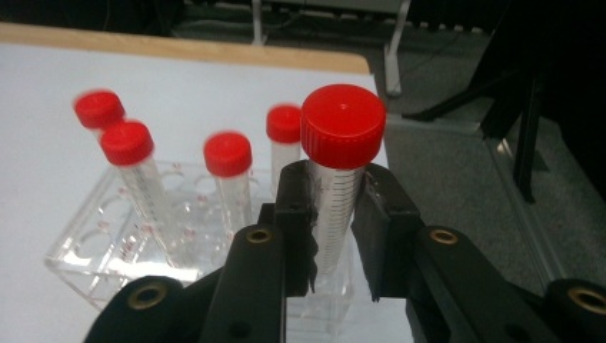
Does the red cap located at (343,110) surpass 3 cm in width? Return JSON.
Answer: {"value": false}
